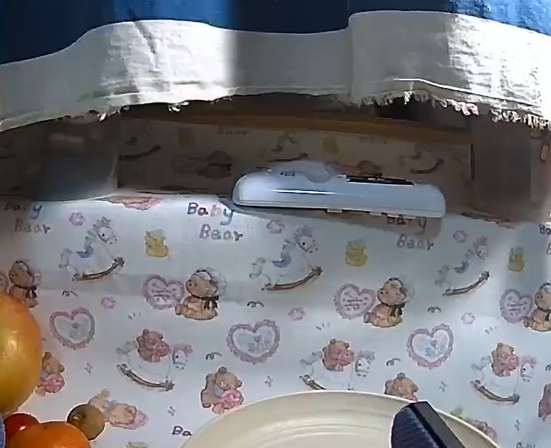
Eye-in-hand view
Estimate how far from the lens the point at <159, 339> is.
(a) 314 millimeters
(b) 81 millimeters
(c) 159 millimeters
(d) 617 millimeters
a
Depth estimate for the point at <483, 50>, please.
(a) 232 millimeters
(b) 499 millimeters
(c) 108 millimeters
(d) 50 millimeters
a
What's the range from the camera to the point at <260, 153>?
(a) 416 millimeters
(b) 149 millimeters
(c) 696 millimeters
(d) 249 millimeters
a
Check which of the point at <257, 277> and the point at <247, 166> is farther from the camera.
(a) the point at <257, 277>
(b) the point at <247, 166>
b
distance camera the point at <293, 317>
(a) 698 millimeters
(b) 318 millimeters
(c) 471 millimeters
b
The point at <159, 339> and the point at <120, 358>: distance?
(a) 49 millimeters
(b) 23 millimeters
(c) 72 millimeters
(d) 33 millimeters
d
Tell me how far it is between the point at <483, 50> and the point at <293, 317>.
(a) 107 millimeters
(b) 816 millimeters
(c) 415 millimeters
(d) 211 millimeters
d
